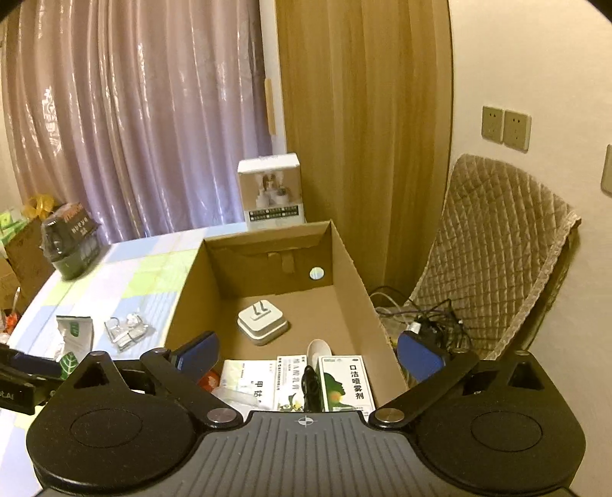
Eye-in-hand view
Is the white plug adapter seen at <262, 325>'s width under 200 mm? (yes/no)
Yes.
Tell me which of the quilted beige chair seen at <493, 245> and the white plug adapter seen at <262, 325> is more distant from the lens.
quilted beige chair
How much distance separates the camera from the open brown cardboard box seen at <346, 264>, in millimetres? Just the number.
378
